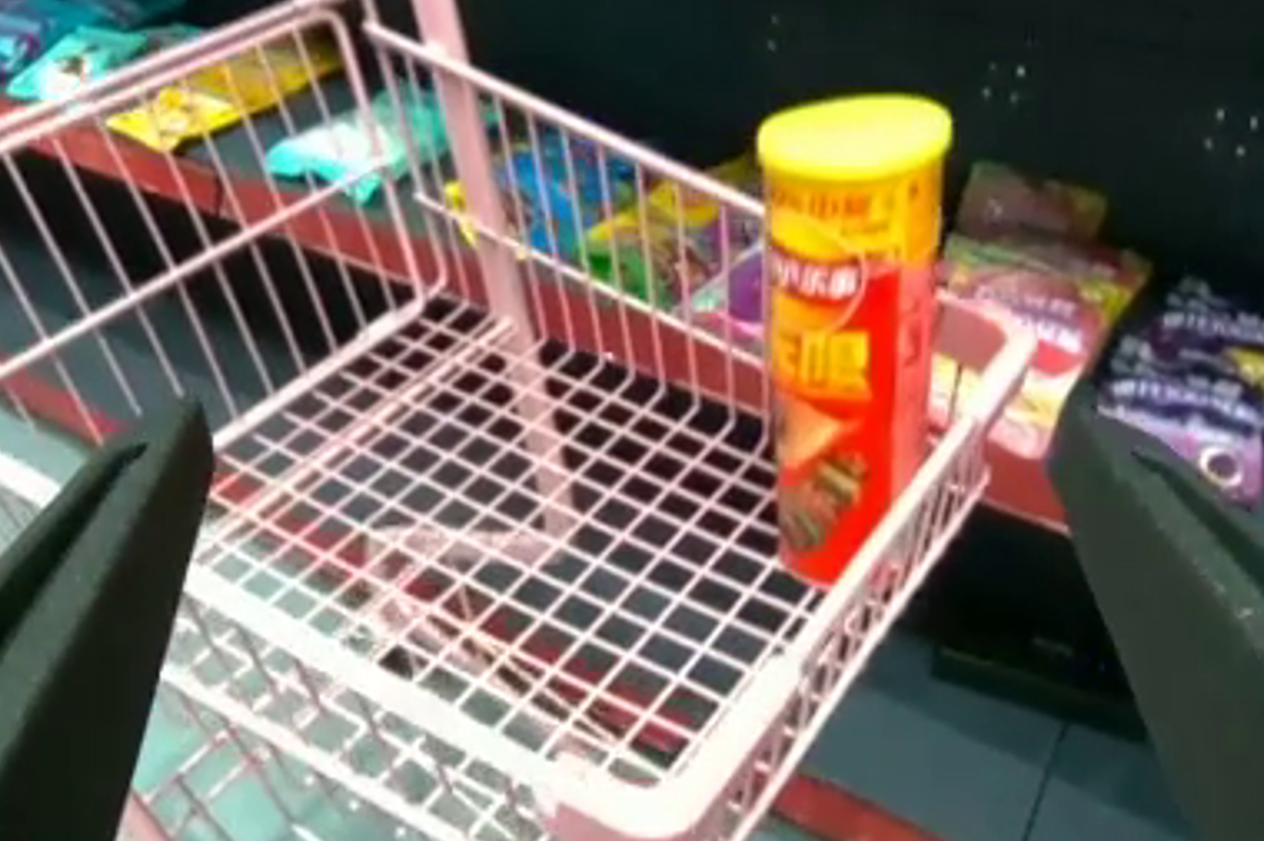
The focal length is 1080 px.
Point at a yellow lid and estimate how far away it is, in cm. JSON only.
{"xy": [866, 137], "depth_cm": 38.8}
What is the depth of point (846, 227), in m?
0.389
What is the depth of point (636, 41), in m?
1.008
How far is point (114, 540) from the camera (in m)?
0.101
